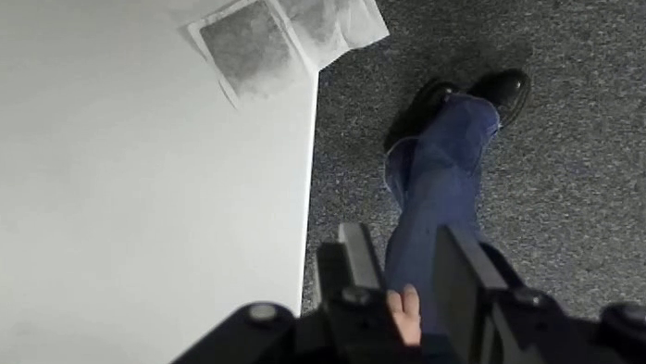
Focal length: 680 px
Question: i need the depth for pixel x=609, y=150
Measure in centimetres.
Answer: Along the camera's viewing axis, pixel x=609, y=150 is 191.8 centimetres out.

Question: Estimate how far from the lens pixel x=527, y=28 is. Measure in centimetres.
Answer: Pixel x=527, y=28 appears at a camera distance of 171.1 centimetres.

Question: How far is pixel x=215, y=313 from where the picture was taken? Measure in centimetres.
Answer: Pixel x=215, y=313 has a depth from the camera of 64.2 centimetres.

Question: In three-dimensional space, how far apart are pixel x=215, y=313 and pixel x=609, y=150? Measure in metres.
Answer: From pixel x=215, y=313 to pixel x=609, y=150 it is 1.574 metres.

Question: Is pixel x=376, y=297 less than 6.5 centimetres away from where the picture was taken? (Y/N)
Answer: N.

